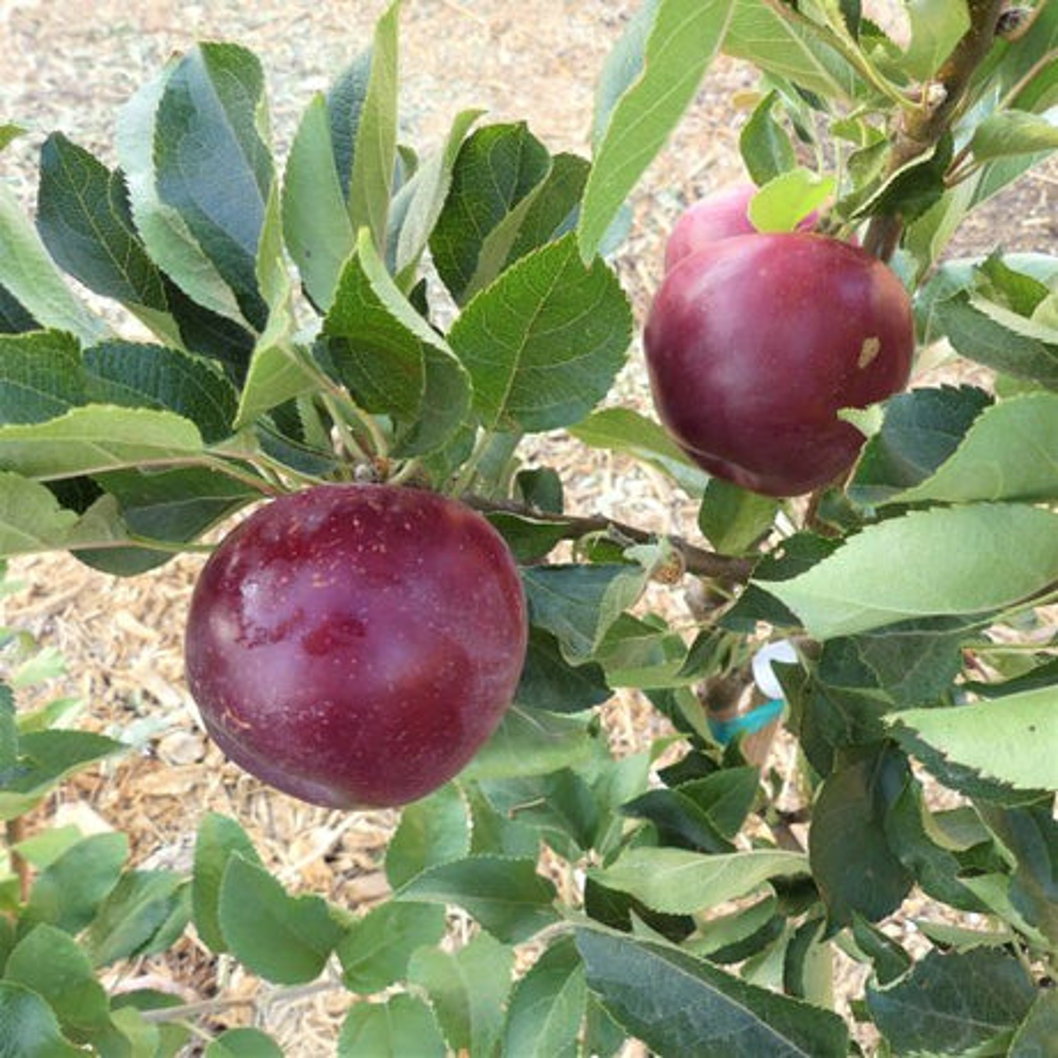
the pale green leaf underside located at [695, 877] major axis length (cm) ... 5.9
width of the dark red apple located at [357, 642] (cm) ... 7.7
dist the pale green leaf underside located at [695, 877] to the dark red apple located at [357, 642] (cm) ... 16.9
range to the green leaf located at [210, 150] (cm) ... 50.3
